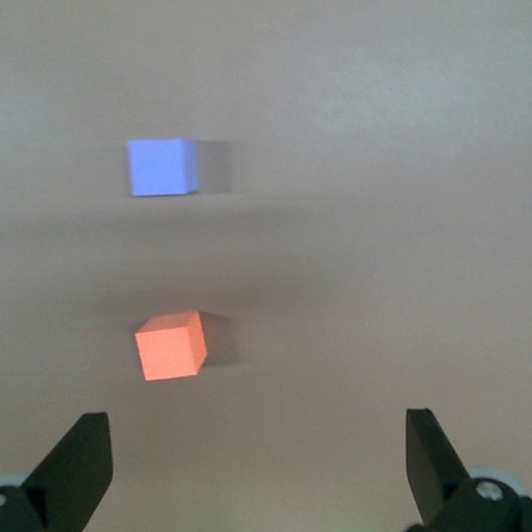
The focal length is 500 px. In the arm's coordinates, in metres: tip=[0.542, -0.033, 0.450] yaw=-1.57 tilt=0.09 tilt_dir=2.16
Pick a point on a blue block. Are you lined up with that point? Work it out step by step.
Blue block: pixel (163, 166)
Going straight down, the gripper lands at: (307, 223)
Error right in the picture ≈ -0.152 m
Error up in the picture ≈ 0.073 m
Picture right, in the arm's axes = (cos(yaw), sin(yaw)) = (cos(-1.57), sin(-1.57)) = (0.001, -1.000)
Picture up, in the arm's axes = (-sin(yaw), cos(yaw)) = (1.000, 0.001)
Move = error right × picture right + error up × picture up = -0.152 × (0.001, -1.000) + 0.073 × (1.000, 0.001) = (0.073, 0.152) m
Target = tip + move = (0.542, -0.033) + (0.073, 0.152) = (0.615, 0.119) m
Distance to move = √(0.073² + 0.152²) = 0.169 m
Lined up (within 0.02 m)? 0.169 ≥ 0.02, so no
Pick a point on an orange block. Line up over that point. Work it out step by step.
Orange block: pixel (168, 341)
Going straight down, the gripper lands at: (307, 223)
Error right in the picture ≈ -0.160 m
Error up in the picture ≈ -0.128 m
Picture right, in the arm's axes = (cos(yaw), sin(yaw)) = (cos(-1.57), sin(-1.57)) = (0.001, -1.000)
Picture up, in the arm's axes = (-sin(yaw), cos(yaw)) = (1.000, 0.001)
Move = error right × picture right + error up × picture up = -0.160 × (0.001, -1.000) + (-0.128) × (1.000, 0.001) = (-0.128, 0.160) m
Target = tip + move = (0.542, -0.033) + (-0.128, 0.160) = (0.414, 0.127) m
Distance to move = √((-0.128)² + 0.160²) = 0.205 m
Lined up before the move (within 0.02 m)? 0.205 ≥ 0.02, so no
